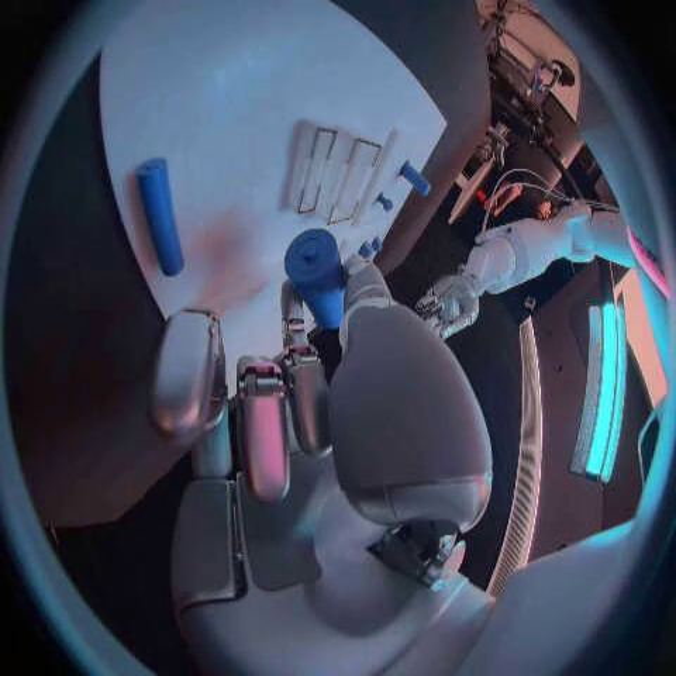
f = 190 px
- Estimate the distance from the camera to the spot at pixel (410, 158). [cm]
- 20.7 cm
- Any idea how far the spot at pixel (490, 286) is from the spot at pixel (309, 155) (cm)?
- 39.5 cm
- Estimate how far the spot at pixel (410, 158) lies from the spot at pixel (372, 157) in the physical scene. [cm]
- 12.4 cm
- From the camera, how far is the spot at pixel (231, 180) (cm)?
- 9.0 cm
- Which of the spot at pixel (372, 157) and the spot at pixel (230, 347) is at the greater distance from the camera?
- the spot at pixel (230, 347)
